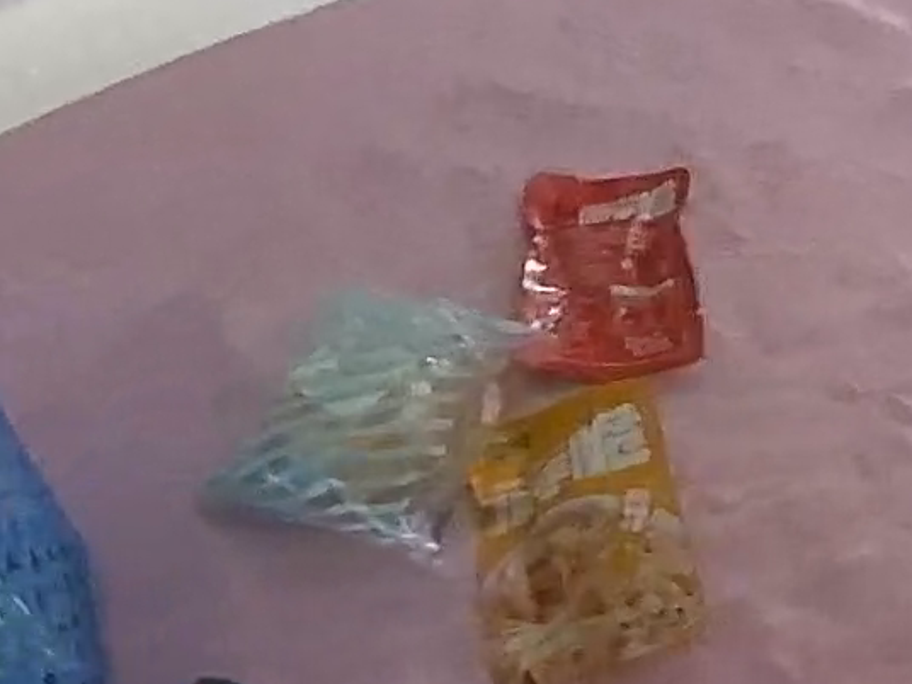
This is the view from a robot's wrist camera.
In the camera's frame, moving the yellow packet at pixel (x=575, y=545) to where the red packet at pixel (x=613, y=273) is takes 0.4 inches to the right, 3.3 inches up and 2.4 inches forward.
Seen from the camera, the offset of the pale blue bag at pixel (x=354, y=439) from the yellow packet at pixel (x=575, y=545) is 2.4 inches to the left, 1.1 inches up and 0.1 inches back.
